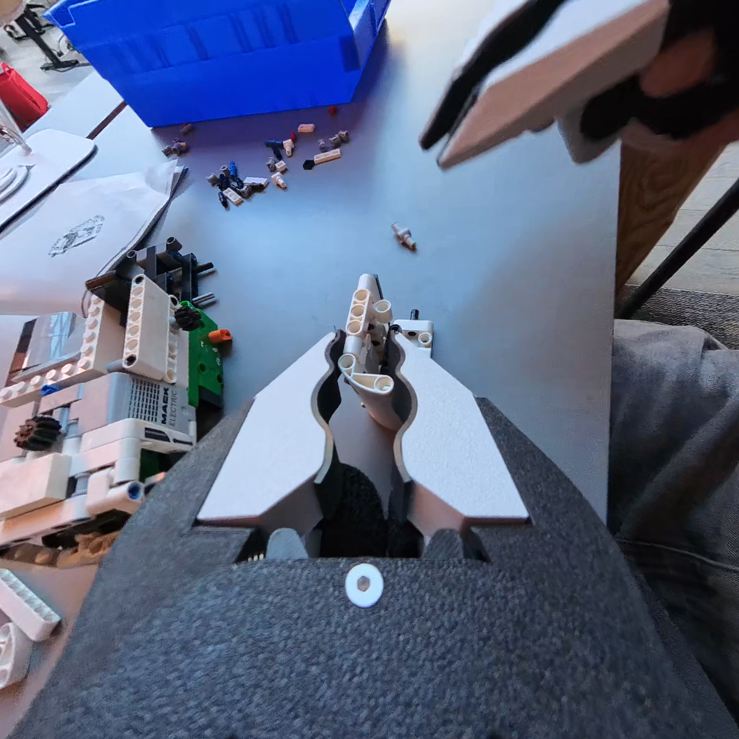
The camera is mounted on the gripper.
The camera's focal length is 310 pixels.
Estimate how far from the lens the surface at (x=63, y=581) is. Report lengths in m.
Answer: About 0.164 m.
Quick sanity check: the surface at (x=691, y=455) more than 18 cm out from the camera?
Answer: Yes.
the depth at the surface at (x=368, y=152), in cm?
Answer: About 27.0 cm.
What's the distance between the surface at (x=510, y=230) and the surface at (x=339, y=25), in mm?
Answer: About 230 mm.
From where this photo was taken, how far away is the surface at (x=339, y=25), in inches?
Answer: About 10.0 in.
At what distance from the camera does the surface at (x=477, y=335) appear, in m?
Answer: About 0.176 m.
